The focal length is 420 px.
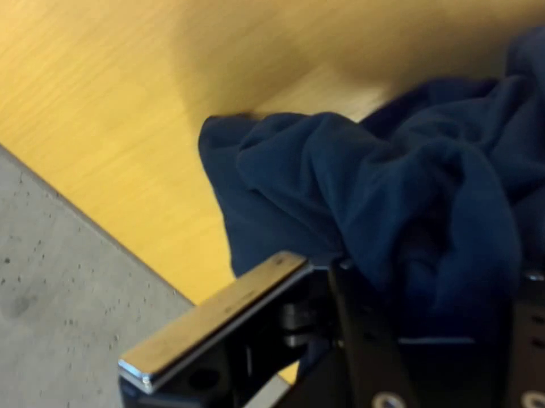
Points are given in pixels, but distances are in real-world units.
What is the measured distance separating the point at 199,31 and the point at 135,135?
110mm

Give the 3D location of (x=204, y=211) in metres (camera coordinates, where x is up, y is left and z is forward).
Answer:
(-0.007, 0.065, 0.407)

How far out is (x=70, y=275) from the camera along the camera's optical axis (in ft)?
1.347

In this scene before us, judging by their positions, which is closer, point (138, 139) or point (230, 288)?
point (230, 288)

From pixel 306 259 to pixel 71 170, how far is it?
33.2 cm

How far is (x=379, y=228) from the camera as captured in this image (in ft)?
0.388

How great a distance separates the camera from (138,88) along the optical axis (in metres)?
0.333

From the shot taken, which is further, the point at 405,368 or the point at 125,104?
the point at 125,104

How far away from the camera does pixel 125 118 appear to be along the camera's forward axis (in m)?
0.351

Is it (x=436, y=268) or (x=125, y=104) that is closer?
(x=436, y=268)

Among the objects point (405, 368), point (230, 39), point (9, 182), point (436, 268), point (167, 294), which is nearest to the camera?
point (405, 368)

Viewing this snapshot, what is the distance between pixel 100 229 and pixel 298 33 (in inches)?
11.28

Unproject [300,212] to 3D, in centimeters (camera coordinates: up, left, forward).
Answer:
(-0.3, -1.1, 15.7)

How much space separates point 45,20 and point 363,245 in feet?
0.991

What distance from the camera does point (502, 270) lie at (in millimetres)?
106

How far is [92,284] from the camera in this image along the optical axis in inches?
16.68

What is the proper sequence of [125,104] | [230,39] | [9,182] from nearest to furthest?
[230,39], [125,104], [9,182]

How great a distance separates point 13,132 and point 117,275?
0.550 feet

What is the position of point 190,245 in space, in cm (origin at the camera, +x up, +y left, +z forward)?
(-4.4, 8.5, 43.8)

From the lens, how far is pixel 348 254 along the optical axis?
0.138 m

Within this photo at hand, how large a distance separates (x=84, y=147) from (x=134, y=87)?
80 millimetres

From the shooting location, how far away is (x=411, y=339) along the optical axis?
9.8 centimetres

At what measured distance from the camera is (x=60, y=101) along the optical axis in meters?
0.347
